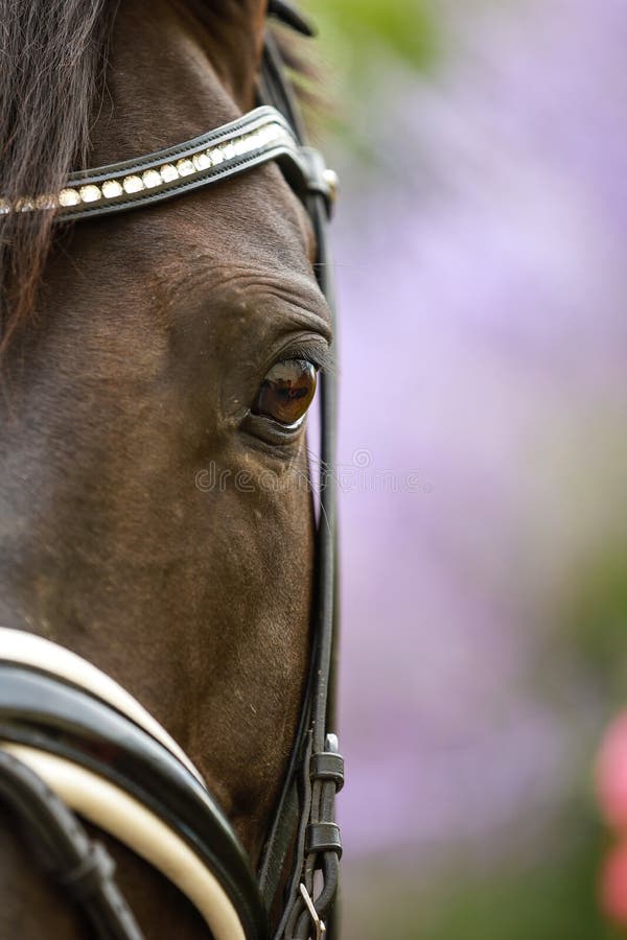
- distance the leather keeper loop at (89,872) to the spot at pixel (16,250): 0.285 metres.
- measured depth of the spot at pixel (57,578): 0.745 metres.
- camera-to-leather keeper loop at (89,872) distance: 0.700 metres.
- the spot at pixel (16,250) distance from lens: 0.785 metres.
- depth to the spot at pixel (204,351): 0.810 metres.
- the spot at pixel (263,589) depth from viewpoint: 0.851 metres.
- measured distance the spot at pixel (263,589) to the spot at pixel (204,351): 0.127 metres.
